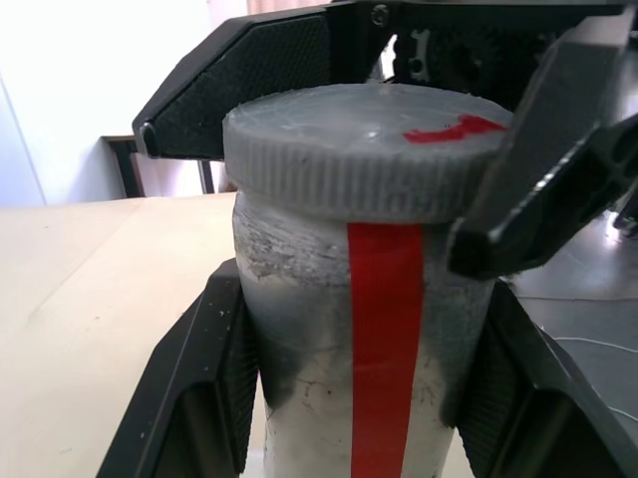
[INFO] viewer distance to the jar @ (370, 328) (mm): 59
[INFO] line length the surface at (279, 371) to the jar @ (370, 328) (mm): 21
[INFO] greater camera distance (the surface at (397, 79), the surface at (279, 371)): surface at (397, 79)
